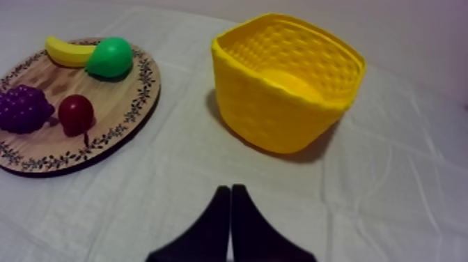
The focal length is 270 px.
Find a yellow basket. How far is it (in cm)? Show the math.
Position in the image: (278, 111)
Opposite edges: (211, 49), (342, 114)
Apparent size = √((342 − 211)² + (114 − 49)²) = 146 px
Real size ≈ 16.0 cm
Depth = focal length × real size / apparent size = 270 × 16.0 / 146 = 29.6 cm
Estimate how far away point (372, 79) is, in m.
0.542
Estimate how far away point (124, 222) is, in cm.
24.0
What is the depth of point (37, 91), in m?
0.275
